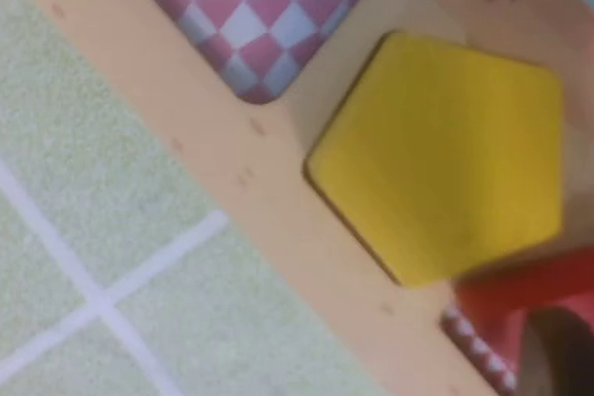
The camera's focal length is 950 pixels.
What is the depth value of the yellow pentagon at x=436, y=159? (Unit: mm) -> 137 mm from the camera.
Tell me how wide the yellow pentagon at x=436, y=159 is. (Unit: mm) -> Probably around 36 mm.
